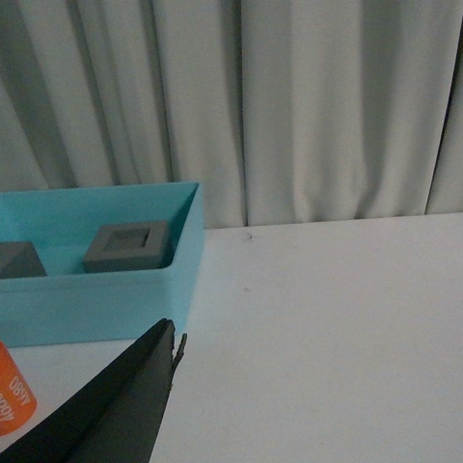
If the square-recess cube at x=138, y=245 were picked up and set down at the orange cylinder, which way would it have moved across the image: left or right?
left
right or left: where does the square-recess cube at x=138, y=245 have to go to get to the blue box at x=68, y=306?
left
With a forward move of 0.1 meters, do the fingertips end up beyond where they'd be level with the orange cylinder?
no
